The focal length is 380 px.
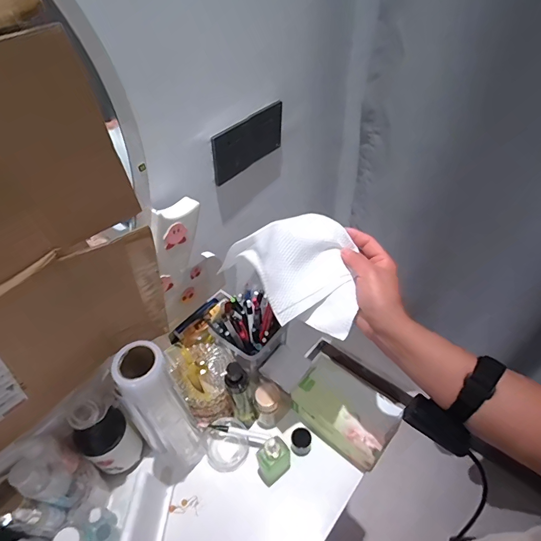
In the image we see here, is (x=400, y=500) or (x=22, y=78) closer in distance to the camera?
(x=22, y=78)

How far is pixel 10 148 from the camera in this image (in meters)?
0.265

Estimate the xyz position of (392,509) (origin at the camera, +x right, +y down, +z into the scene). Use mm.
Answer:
(384, 751, 1208)

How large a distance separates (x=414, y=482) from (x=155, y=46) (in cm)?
133.6

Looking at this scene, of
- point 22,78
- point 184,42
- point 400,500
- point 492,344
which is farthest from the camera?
point 400,500

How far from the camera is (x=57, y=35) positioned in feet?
0.807

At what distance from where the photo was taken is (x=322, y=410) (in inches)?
24.09

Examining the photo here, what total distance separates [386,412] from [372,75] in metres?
0.604

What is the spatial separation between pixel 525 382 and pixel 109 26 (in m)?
0.661

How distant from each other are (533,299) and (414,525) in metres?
0.788

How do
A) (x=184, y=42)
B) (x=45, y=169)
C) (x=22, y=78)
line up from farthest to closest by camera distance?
1. (x=184, y=42)
2. (x=45, y=169)
3. (x=22, y=78)

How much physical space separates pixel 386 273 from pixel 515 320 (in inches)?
28.13

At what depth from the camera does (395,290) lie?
43.1cm

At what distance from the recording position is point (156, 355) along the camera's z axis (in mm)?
433

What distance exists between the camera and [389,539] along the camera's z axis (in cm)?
118.4

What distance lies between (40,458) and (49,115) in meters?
0.422

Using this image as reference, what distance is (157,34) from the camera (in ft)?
1.782

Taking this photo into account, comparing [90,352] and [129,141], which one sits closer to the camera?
[129,141]

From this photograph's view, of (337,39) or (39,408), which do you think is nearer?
(39,408)

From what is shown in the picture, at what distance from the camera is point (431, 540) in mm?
1152

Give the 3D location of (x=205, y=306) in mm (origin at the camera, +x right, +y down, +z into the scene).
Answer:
(-134, 73, 792)

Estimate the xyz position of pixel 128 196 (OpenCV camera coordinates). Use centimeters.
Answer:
(-12.6, -6.5, 33.9)

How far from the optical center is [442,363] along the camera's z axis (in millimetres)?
400
